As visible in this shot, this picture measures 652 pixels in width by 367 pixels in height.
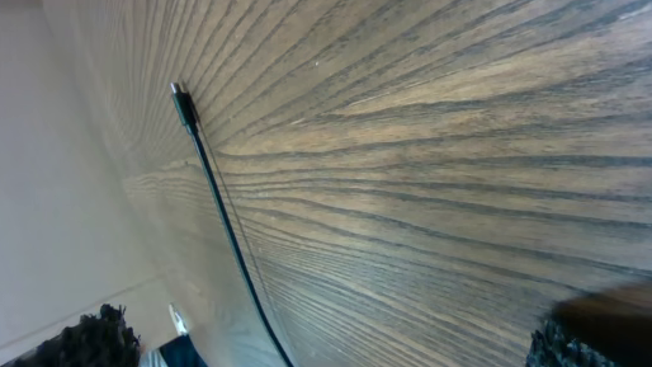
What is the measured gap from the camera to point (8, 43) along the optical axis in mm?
862

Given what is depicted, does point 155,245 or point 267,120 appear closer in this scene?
point 267,120

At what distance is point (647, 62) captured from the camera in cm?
6.0

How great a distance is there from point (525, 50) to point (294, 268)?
0.170 m

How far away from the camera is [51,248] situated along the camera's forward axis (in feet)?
2.859

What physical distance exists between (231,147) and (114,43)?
0.240 metres

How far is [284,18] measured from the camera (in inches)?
5.44

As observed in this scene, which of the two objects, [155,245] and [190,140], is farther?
[155,245]

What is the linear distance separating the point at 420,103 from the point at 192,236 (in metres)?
0.375

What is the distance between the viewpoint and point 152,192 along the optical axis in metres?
0.545

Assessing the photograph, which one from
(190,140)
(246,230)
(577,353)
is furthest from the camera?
(190,140)

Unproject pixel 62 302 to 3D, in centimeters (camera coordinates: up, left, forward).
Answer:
(-25.0, 55.0, 88.1)

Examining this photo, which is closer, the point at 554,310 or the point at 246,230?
the point at 554,310

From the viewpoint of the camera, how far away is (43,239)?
0.866 metres

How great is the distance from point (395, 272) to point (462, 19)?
87 mm

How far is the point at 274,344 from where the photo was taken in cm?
32.1

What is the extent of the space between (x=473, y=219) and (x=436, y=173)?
15 millimetres

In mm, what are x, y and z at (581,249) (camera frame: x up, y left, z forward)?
(-13, -52, 81)

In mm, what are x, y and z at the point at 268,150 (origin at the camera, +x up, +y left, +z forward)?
(15, 26, 190)

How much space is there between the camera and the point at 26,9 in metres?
0.884

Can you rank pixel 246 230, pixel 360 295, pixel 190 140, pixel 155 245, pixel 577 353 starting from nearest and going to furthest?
pixel 577 353, pixel 360 295, pixel 246 230, pixel 190 140, pixel 155 245

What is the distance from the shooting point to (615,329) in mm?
81
